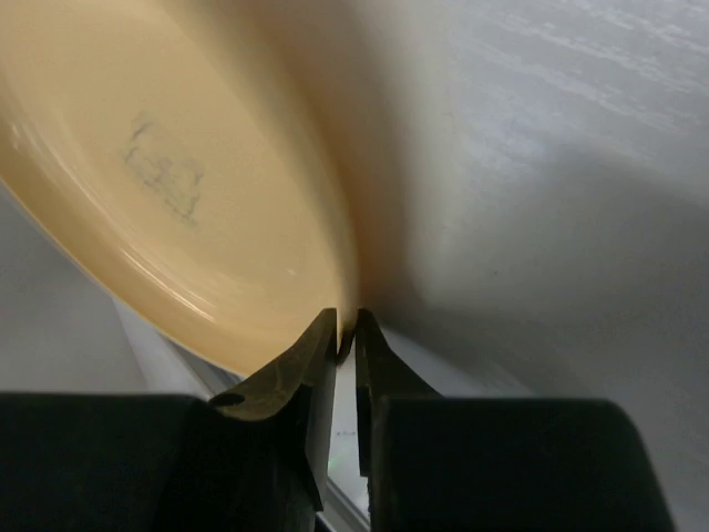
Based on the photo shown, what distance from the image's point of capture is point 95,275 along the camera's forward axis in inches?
8.17

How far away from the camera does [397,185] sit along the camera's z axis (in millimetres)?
111

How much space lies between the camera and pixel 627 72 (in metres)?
0.067

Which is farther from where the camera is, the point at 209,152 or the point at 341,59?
the point at 209,152

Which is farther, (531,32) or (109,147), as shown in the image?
(109,147)

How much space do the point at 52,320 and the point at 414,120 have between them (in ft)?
1.583

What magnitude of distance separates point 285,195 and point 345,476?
0.542ft

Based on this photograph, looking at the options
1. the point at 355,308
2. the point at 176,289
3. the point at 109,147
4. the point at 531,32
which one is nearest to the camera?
the point at 531,32

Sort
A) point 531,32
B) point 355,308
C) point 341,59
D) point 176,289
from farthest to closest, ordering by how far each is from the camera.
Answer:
point 176,289, point 355,308, point 341,59, point 531,32

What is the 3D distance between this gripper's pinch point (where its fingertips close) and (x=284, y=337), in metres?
0.045

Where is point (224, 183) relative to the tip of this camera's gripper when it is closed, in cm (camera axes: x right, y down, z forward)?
(-4.3, -4.7, 0.1)

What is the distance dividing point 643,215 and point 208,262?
162 millimetres

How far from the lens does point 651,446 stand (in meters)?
0.093

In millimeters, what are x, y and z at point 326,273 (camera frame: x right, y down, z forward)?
(-13, 3, 144)

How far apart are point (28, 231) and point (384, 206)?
15.16 inches

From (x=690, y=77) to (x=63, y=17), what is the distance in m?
0.178

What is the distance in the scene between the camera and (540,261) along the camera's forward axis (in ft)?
0.303

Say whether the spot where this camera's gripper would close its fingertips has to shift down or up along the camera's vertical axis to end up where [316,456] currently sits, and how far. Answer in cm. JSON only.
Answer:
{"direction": "down", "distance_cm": 1.9}

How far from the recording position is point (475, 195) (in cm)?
9.6

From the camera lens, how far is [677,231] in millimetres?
72

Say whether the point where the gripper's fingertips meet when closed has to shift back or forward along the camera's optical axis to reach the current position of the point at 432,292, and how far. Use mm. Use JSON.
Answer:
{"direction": "back", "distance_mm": 29}

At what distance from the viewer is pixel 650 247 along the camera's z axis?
0.076 meters

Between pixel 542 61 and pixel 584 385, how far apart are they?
0.070 meters

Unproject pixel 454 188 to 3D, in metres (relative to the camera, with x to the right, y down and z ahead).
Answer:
(0.021, -0.017, 0.099)

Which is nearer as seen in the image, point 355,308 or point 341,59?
point 341,59

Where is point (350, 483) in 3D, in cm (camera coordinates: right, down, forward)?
(-0.7, 11.8, 23.1)

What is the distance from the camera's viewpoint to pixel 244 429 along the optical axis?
44mm
